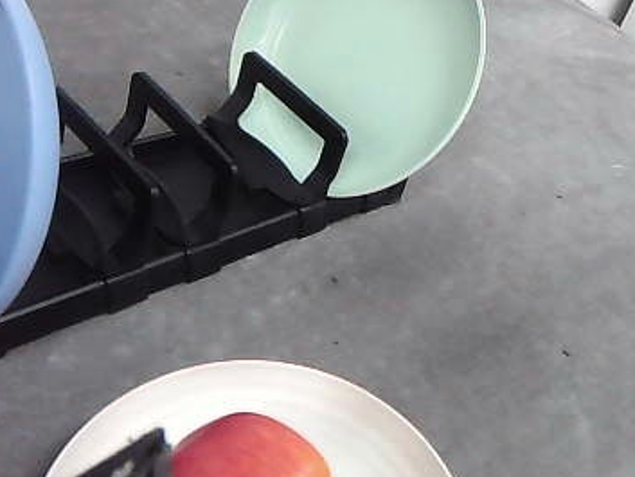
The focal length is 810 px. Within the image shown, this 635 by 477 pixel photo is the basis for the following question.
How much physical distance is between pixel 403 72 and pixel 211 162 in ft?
0.543

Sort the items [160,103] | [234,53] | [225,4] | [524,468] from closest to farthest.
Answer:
[524,468] < [160,103] < [234,53] < [225,4]

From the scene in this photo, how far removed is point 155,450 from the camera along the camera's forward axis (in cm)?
12.0

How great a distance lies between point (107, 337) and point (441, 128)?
9.78 inches

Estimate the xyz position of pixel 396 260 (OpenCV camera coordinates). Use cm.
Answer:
(5.6, 1.5, 58.3)

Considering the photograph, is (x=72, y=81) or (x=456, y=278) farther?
(x=72, y=81)

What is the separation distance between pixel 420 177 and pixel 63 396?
1.093 ft

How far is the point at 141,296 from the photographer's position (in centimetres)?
50.1

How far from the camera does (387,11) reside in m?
0.596

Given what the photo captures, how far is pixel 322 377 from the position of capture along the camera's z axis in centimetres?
46.0

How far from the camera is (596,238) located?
65.9 cm

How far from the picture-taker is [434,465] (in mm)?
428

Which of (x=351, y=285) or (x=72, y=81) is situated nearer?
(x=351, y=285)

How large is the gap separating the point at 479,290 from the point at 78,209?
269mm

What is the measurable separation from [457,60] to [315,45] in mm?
123

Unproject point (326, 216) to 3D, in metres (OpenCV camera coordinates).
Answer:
(0.006, -0.015, 0.583)

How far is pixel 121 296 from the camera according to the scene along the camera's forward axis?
1.600ft

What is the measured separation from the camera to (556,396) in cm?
51.7

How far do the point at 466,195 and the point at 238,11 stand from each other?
291 mm

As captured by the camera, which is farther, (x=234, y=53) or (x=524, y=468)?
(x=234, y=53)

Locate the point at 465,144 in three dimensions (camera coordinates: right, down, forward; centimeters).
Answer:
(13.0, -8.3, 71.6)

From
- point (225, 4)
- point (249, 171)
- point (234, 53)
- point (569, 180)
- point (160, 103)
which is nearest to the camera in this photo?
point (160, 103)

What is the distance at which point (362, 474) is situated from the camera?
0.435 meters
